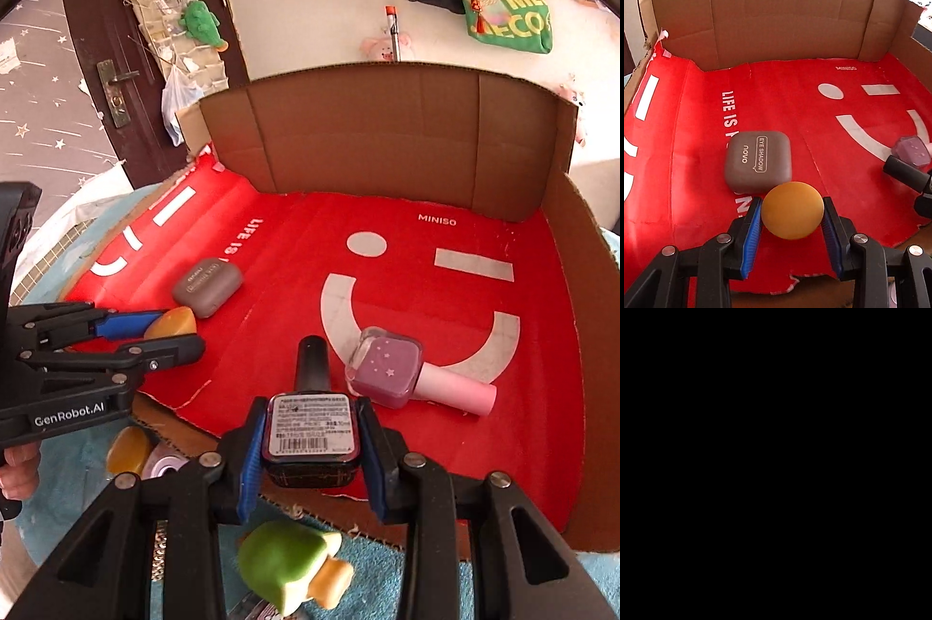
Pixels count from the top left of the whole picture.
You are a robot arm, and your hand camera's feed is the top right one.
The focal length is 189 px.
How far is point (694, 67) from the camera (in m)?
0.196
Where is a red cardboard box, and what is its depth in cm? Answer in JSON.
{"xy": [762, 33], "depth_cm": 19.9}
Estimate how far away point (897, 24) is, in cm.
21.6
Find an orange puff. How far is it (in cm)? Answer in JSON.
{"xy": [792, 210], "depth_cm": 10.5}
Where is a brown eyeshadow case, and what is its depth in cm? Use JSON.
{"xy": [758, 164], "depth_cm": 12.8}
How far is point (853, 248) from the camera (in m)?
0.073
